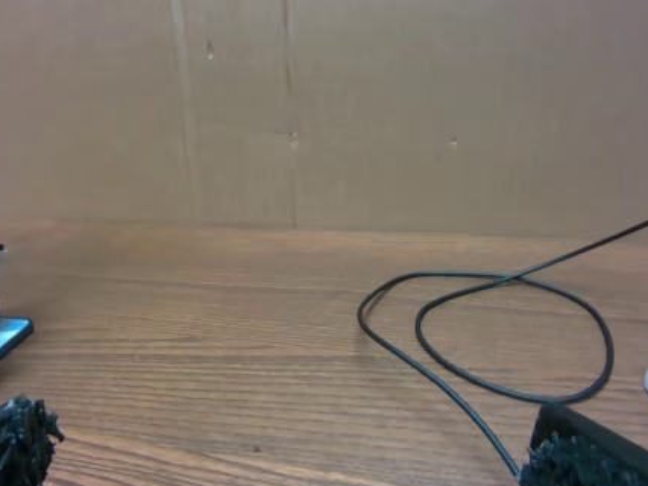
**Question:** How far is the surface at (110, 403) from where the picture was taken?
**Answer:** 36.5cm

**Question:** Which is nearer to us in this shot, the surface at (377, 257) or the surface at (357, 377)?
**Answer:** the surface at (357, 377)

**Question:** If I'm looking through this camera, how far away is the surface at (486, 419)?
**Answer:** 34.3cm

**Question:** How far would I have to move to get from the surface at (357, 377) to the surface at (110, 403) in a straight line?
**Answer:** 19.1cm

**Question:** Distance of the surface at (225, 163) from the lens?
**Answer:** 64.9cm

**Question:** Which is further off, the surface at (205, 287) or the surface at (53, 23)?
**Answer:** the surface at (53, 23)

